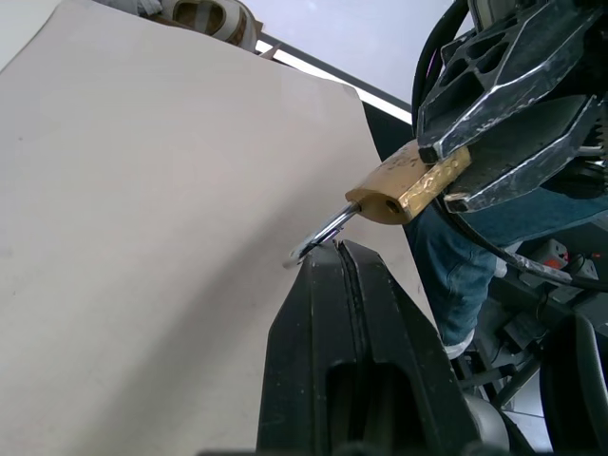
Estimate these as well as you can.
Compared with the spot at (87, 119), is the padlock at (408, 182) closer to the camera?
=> Yes.
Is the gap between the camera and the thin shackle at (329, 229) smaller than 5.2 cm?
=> No.
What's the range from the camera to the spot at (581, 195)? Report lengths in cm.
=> 13.5 cm.
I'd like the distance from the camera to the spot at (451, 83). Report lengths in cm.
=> 9.3 cm.
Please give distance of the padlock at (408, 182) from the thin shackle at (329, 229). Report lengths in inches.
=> 0.9 in.
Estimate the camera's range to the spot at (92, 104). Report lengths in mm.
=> 337 mm.
